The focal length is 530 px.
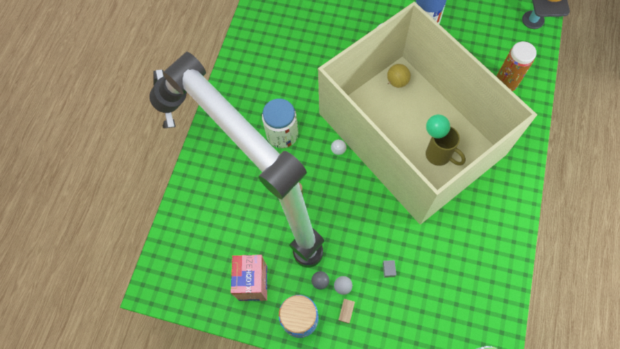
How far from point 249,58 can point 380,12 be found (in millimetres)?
406

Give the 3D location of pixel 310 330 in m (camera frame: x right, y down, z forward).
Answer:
(0.001, 0.340, 1.159)

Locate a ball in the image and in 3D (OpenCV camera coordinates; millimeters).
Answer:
(320, 280), at (25, 244, 1232)

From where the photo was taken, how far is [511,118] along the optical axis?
4.108 feet

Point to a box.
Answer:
(249, 278)

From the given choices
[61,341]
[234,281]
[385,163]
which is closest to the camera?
[234,281]

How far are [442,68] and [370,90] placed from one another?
20.2 cm

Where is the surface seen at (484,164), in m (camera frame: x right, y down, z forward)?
(0.407, -0.023, 1.240)

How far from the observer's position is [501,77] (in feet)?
4.611

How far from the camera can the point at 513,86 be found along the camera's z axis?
1.413 m

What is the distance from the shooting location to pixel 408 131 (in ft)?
4.626

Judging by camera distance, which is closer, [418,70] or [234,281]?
[234,281]

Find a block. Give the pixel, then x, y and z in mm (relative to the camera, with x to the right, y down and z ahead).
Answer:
(347, 311), at (86, 316, 1231)

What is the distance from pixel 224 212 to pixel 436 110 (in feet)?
2.046

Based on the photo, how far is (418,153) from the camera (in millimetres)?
1385

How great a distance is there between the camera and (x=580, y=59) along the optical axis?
7.741ft

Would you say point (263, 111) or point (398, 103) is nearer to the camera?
point (263, 111)

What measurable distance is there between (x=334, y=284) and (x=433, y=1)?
0.739m

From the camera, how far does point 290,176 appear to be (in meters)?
0.862

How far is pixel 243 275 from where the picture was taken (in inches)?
45.78
